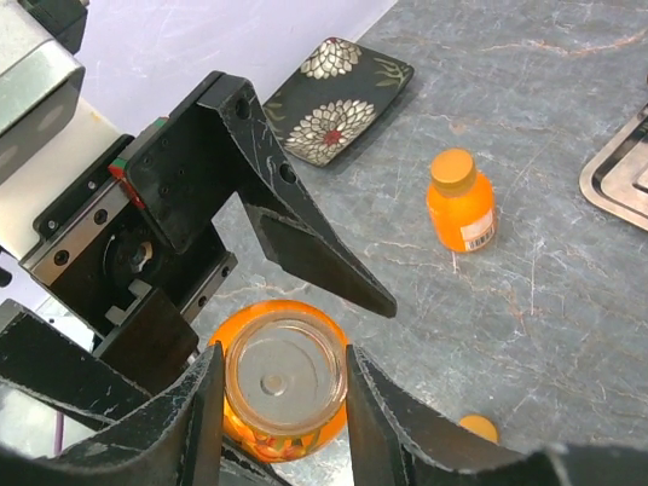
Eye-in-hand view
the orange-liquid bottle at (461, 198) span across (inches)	2.4
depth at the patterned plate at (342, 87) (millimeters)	694
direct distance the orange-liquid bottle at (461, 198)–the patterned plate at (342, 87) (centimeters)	34.0
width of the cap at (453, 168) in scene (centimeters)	3.9
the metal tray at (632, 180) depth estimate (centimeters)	47.1
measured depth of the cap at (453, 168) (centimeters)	43.0
